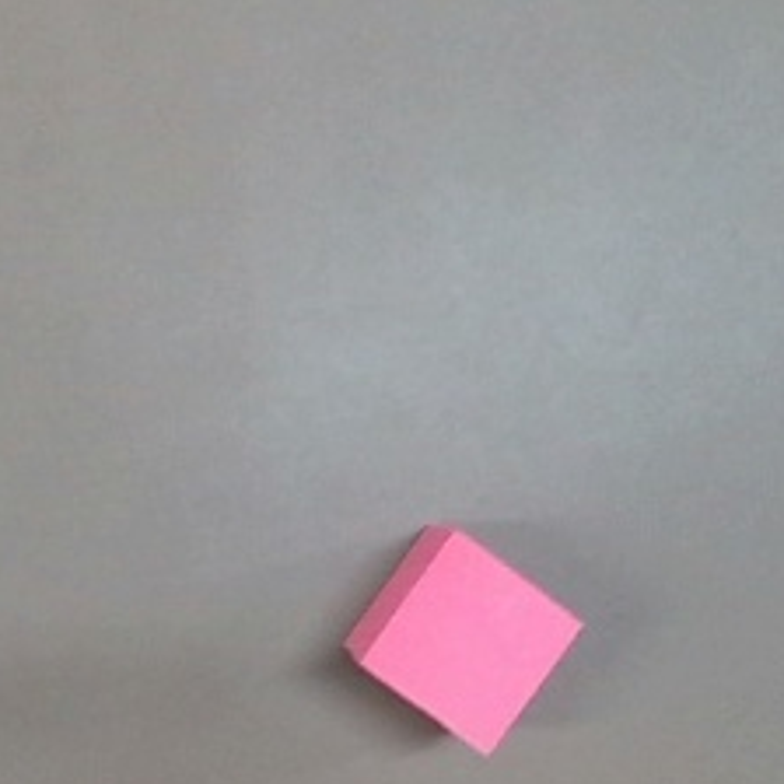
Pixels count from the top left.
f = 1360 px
Does the pink block measure less than 100 millimetres from side to side?
Yes
